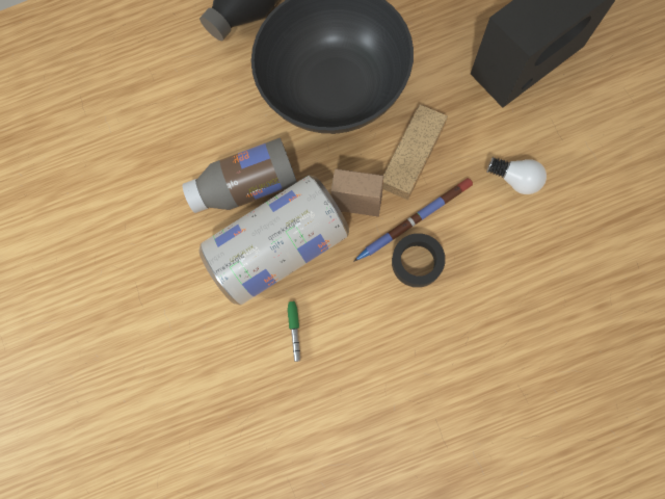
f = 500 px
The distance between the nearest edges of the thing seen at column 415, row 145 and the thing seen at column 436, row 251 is 3.8 cm.
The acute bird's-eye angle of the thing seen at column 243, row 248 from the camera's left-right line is 33°.
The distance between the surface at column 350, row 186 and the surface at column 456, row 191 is 11.1 cm.
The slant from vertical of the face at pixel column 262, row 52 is 18°.
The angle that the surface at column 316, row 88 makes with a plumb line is 90°.
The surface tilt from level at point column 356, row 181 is 0°.
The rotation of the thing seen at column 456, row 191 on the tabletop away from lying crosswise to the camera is 34°.
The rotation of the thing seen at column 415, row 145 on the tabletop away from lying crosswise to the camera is 63°.
